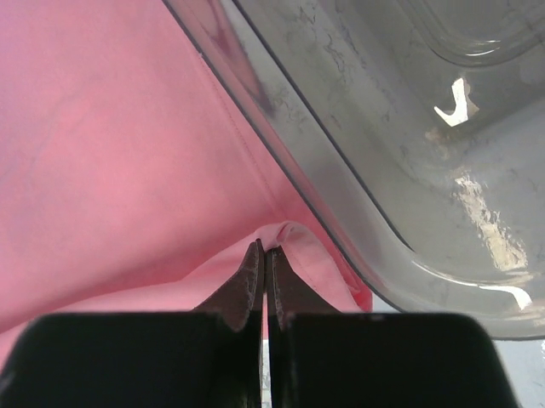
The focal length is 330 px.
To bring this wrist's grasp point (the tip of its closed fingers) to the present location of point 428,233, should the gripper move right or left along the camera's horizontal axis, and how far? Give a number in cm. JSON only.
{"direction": "right", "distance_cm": 8.6}

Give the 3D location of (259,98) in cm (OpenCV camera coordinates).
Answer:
(-0.6, -6.0, 18.6)

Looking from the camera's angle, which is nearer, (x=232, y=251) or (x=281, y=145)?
(x=281, y=145)

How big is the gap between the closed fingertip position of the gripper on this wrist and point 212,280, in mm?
96

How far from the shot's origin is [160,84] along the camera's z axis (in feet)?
0.668

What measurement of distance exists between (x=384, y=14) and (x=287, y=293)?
139 mm

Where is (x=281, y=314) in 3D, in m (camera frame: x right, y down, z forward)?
(0.002, 0.024, 0.072)

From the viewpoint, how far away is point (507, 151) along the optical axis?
0.506 feet

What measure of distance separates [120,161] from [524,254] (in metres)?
0.248

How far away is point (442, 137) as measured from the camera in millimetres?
161

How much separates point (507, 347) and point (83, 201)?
295 mm

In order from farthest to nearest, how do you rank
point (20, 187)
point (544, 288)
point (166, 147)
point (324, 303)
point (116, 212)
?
point (20, 187)
point (116, 212)
point (166, 147)
point (544, 288)
point (324, 303)

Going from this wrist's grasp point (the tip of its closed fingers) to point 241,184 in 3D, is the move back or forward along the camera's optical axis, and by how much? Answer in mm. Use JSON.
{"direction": "forward", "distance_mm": 56}

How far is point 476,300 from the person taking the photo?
0.594 ft

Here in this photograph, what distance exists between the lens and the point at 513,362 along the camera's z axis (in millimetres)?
183

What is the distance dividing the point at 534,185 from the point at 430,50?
8.0cm

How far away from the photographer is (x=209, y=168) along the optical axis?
0.687 feet

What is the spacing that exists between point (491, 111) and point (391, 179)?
0.176 ft

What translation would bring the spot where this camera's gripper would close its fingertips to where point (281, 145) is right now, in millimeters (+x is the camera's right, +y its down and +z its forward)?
(8, -54, 40)

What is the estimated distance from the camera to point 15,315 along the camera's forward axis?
13.22 inches

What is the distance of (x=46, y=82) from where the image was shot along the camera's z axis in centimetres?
23.3

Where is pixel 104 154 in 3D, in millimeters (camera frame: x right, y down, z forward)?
(-118, -36, 234)

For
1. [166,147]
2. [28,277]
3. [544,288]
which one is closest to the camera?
[544,288]

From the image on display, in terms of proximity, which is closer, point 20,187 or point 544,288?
point 544,288

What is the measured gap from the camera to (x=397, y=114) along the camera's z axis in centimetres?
16.5

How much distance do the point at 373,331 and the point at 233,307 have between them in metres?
0.053

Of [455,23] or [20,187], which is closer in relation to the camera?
[455,23]
